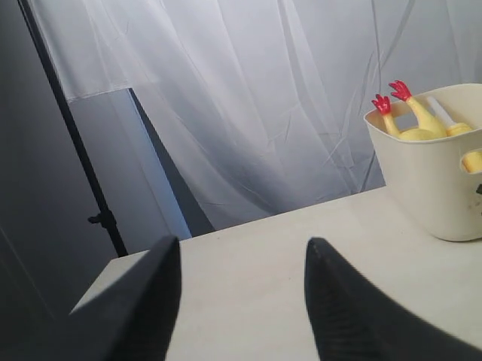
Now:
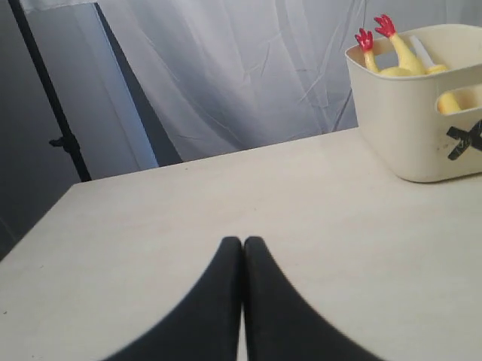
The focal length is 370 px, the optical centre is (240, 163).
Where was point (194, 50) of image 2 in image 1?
[220, 124]
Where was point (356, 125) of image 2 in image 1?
[384, 184]
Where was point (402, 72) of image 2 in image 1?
[423, 133]
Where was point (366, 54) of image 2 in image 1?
[385, 117]
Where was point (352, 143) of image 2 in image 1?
[382, 203]
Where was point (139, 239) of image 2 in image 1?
hidden
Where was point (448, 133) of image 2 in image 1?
[478, 191]
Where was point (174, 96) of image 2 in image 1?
[203, 166]
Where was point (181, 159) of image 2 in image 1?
[213, 227]
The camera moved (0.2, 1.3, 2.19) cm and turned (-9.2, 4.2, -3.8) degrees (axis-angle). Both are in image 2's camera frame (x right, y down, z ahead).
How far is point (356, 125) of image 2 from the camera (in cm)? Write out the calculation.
In image 1: (384, 184)
Lens distortion: small
Without the rotation = (384, 184) rotated by (9.2, -4.2, 3.8) degrees = (354, 133)
Shift in y = 133 - 125 = 8 px, too small to triangulate
Estimated depth ~ 86.9 cm
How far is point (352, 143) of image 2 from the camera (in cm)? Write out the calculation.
In image 1: (382, 203)
Lens distortion: small
Without the rotation = (382, 203) rotated by (9.2, -4.2, 3.8) degrees = (350, 151)
Shift in y = 151 - 143 = 8 px, too small to triangulate
Estimated depth ~ 64.6 cm
